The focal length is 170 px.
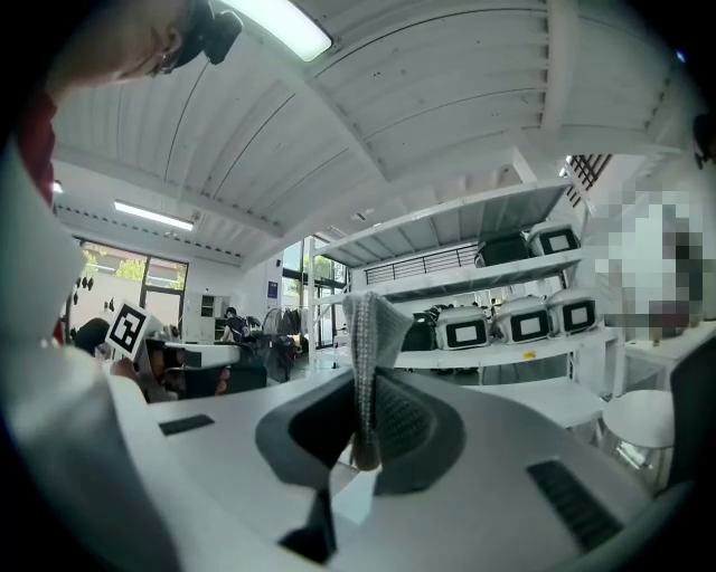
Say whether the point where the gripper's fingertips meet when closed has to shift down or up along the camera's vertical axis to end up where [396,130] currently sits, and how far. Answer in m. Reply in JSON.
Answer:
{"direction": "up", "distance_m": 1.524}

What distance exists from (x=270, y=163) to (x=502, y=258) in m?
2.256

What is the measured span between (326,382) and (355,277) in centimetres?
179.8

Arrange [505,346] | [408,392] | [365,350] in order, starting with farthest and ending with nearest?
[505,346], [365,350], [408,392]

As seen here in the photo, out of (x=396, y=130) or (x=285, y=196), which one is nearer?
(x=396, y=130)

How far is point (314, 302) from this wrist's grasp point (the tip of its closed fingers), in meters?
1.253

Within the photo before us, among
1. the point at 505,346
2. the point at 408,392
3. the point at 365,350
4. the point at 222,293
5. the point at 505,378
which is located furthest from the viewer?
the point at 222,293

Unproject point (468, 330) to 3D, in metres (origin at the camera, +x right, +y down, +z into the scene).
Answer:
(0.622, 0.282, 0.893)

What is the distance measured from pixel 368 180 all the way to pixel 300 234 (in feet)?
4.369

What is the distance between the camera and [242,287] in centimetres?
340.8

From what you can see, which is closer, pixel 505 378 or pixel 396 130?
pixel 396 130

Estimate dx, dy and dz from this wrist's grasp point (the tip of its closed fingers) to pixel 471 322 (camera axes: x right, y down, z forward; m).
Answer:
(0.650, 0.182, 0.788)

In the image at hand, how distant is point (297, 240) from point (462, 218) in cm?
250.1

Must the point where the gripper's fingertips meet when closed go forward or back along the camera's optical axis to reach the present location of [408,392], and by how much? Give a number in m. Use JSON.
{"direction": "back", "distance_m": 0.038}

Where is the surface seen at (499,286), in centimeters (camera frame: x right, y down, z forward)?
(109.2, 2.6, 114.1)

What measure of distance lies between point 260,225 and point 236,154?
1197mm

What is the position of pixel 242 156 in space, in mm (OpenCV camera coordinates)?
(-1280, -1327, 1273)

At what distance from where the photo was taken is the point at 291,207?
2.226m

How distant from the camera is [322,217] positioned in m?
2.232

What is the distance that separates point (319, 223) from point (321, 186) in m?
0.558

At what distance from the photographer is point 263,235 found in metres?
2.817

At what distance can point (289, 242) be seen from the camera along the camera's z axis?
2.744 meters

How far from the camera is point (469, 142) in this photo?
4.289 feet

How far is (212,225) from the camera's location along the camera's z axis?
7.279ft

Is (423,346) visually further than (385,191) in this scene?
No

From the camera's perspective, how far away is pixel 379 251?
60.82 inches

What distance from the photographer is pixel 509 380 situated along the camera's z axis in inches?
64.65
